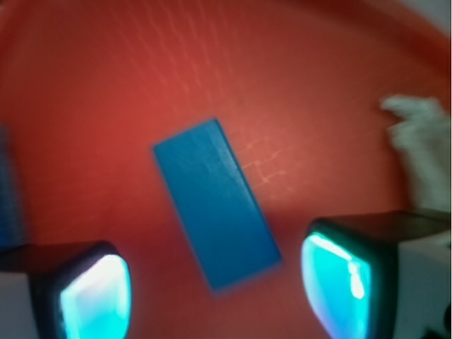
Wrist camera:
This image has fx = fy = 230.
The estimate for the length of the blue block at (x=228, y=233) is 7 cm.
Width-wise, the blue block at (x=228, y=233) comes in at 3 cm.
In this image, the depth of the blue block at (x=228, y=233) is roughly 10 cm.
